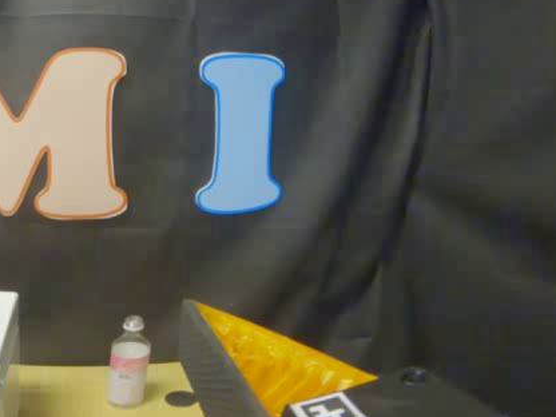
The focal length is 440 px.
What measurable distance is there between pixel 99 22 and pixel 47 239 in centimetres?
42.5

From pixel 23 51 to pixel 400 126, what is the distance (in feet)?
2.399

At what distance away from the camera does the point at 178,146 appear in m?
0.685

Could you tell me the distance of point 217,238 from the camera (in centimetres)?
75.7

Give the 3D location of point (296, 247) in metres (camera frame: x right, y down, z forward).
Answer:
(0.038, 0.083, 0.822)

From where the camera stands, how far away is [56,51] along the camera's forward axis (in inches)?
22.31

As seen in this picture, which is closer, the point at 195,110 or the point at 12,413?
the point at 12,413

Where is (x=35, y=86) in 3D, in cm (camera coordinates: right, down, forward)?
(-37.2, -21.8, 56.2)

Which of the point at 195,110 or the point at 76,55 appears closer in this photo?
the point at 76,55

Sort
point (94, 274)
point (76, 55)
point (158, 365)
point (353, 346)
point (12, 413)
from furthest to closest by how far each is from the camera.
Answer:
point (353, 346) > point (158, 365) > point (94, 274) > point (76, 55) > point (12, 413)

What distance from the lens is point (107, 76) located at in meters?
0.608

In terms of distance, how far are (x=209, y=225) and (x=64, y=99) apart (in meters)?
0.345

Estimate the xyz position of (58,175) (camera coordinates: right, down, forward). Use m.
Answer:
(-0.344, -0.055, 0.607)

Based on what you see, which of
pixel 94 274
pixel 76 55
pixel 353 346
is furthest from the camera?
pixel 353 346

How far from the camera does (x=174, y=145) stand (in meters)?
0.682

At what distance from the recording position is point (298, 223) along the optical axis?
811 millimetres

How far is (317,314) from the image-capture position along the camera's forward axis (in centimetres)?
91.3

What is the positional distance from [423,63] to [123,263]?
0.729 meters

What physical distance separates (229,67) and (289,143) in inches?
7.37

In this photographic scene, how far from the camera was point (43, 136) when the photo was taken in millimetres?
583

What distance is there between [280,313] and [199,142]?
0.429 meters

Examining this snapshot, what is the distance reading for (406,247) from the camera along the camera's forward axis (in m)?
0.893

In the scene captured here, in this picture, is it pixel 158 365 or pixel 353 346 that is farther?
pixel 353 346
